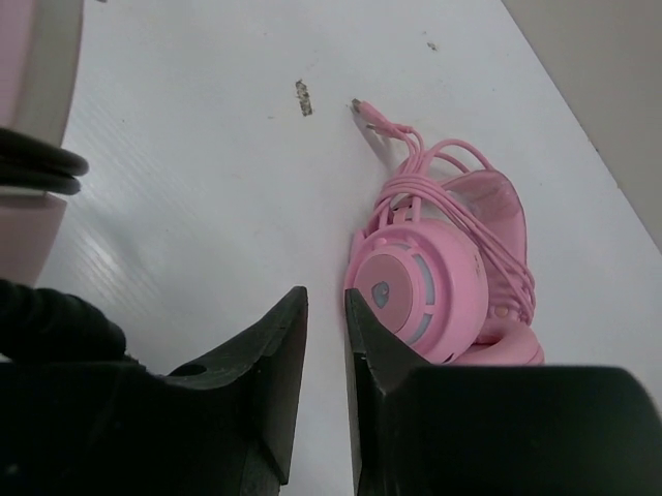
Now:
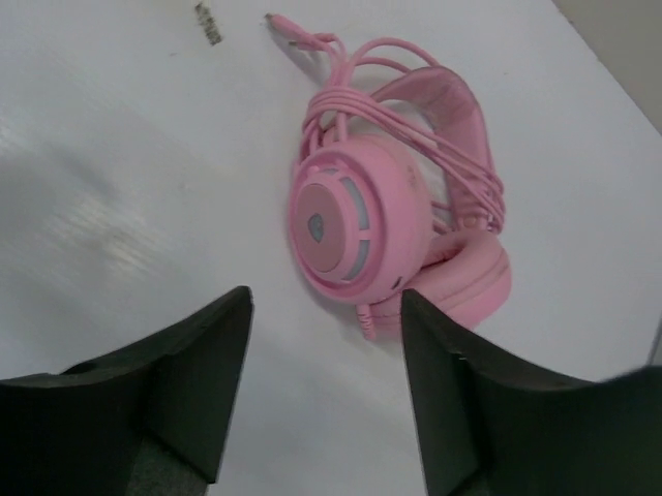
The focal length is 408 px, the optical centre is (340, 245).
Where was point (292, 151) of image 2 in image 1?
[354, 219]
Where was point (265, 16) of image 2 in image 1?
[352, 100]
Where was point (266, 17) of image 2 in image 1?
[353, 101]
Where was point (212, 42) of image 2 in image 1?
[304, 113]
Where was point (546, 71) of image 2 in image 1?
[574, 188]
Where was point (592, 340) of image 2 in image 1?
hidden
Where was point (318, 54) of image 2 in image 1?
[390, 139]
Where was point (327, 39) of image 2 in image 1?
[406, 131]
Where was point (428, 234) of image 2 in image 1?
[483, 318]
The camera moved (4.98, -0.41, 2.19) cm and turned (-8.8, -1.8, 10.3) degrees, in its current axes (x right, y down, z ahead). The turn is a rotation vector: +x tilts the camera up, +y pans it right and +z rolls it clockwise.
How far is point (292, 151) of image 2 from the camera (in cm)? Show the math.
Same point in image 1: (354, 219)
Lens distortion: small
Corrected for the turn = (354, 219) rotated by (8.8, 1.8, -10.3) degrees = (357, 152)
Shift in x = 357 − 292 = 65 px
Pixels from centre = 357 − 340 = 17 px
Depth = (focal length × move right − pixels from centre × move ahead) ÷ shift = (408 × 4.98 − 17 × 2.19) ÷ 65 = (2031.84 − 37.23) ÷ 65 = 1994.61 ÷ 65 = 30.7 cm
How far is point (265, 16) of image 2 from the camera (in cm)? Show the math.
Same point in image 1: (352, 100)
Lens distortion: small
Corrected for the turn = (352, 100) rotated by (8.8, 1.8, -10.3) degrees = (332, 24)
Shift in x = 332 − 265 = 67 px
Pixels from centre = 332 − 340 = -8 px
Depth = (focal length × move right − pixels from centre × move ahead) ÷ shift = (408 × 4.98 − (-8) × 2.19) ÷ 67 = (2031.84 − (-17.52)) ÷ 67 = 2049.36 ÷ 67 = 30.6 cm
